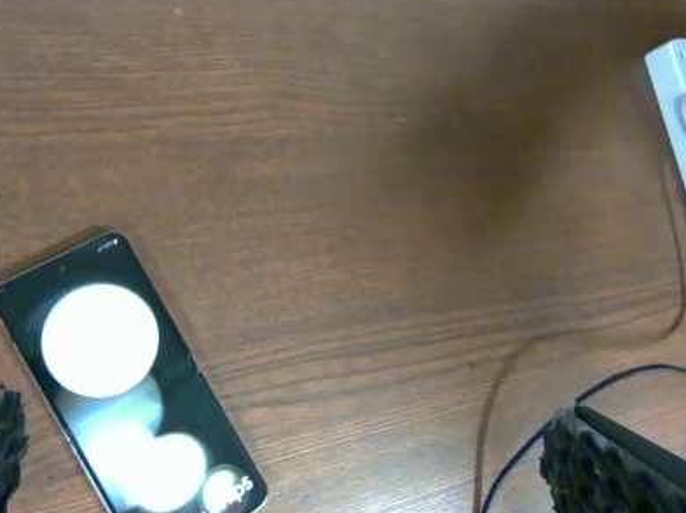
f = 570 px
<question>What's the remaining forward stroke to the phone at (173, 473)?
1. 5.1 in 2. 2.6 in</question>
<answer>1</answer>
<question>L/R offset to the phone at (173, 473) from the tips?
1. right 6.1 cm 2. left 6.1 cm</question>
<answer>2</answer>
